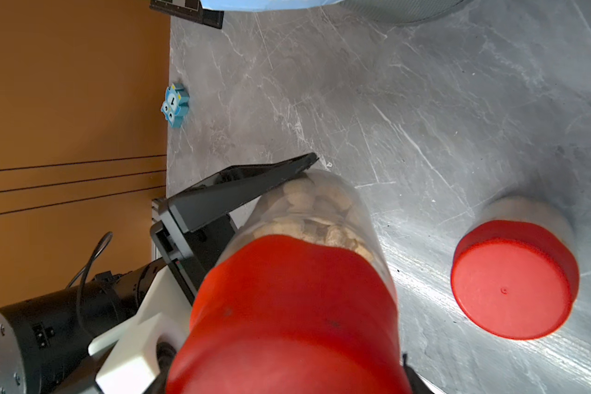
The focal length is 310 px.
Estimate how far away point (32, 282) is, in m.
0.592
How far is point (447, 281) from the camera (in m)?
0.350
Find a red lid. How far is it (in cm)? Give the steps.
Position in the image: (515, 269)
Endpoints: (506, 337), (523, 222)
Apparent span = √((523 - 506)² + (337 - 222)²) = 116 px
Actual span ≈ 7.2 cm
Depth = focal length · actual span / apparent span = 310 · 7.2 / 116 = 19.2 cm
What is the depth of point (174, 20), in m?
0.580
